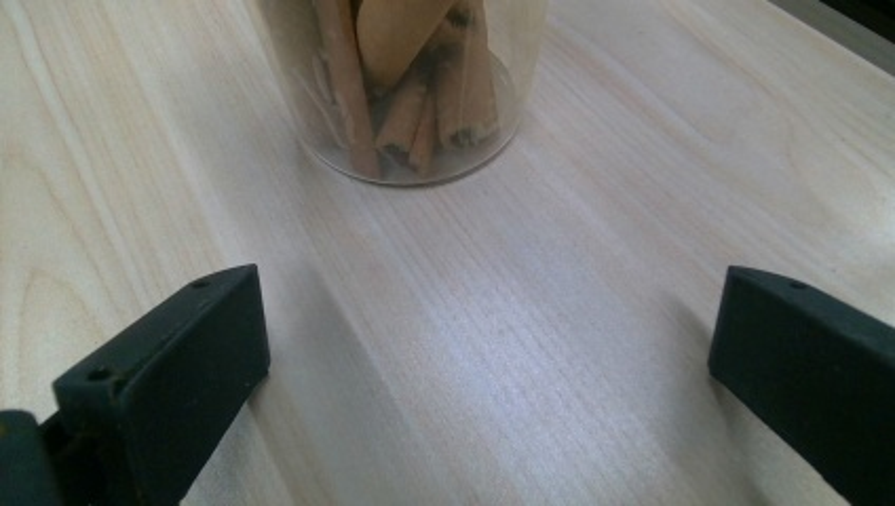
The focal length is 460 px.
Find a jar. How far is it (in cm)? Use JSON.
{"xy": [406, 72], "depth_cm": 9.4}
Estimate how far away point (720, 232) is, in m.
0.110
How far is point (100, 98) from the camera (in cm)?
13.1
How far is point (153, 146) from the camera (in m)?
0.123
